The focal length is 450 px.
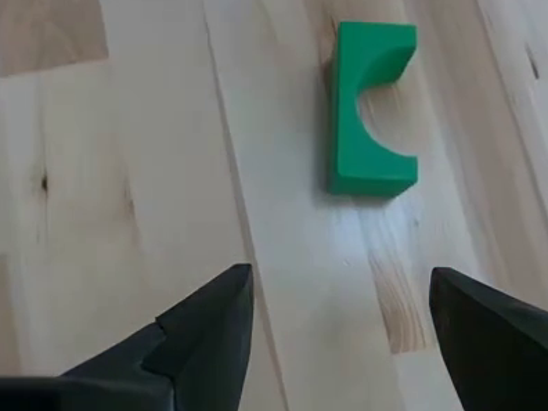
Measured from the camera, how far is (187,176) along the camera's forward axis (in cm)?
18.5

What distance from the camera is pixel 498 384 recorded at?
2.84 inches

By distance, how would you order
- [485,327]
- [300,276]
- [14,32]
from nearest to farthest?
[485,327]
[300,276]
[14,32]

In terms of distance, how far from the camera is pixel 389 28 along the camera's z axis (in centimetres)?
16.3

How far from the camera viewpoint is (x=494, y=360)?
73mm

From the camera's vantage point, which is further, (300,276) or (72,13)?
(72,13)

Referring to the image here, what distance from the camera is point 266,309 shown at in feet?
0.58

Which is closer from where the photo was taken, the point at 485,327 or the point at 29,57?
the point at 485,327

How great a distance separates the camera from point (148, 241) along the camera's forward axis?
18.1 centimetres

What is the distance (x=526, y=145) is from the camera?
0.18 m

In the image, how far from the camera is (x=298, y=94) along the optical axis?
0.19m

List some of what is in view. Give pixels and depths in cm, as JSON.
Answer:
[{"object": "curved notch", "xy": [372, 110], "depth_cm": 18.8}]

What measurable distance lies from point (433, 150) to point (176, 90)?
0.11m

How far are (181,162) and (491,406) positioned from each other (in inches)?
5.69

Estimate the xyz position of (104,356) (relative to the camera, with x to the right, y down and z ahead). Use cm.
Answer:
(-2.4, 2.2, 6.6)

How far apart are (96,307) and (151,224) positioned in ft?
0.12

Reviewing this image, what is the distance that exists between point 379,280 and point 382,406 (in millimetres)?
48

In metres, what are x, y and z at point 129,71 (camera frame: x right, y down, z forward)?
(-0.061, -0.057, 0.194)
